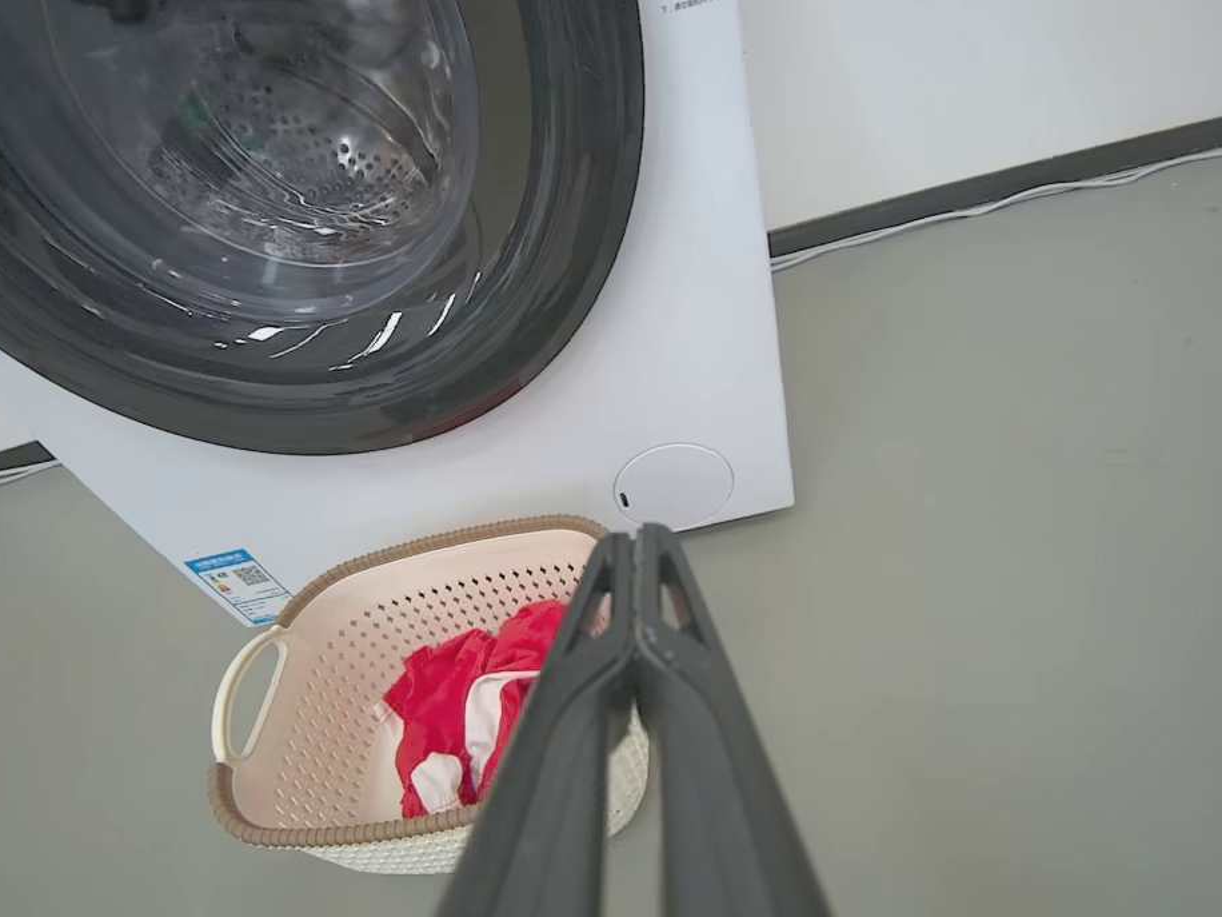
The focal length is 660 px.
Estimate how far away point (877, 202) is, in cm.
92.4
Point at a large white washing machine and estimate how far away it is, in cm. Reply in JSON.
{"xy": [308, 211], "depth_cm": 47.7}
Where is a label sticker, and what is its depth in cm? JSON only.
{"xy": [226, 571], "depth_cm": 69.7}
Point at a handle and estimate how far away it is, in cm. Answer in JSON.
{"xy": [272, 634], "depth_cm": 55.5}
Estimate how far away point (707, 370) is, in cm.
55.7
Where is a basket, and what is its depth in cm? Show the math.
Location: (308, 788)
Opposite edges: (304, 850), (446, 534)
Span in the image = √((446 − 304)² + (850 − 534)²) = 346 px
Real span ≈ 25.7 cm
Distance = focal length × real span / span in the image = 660 × 25.7 / 346 = 49.0 cm
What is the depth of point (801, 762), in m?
0.505
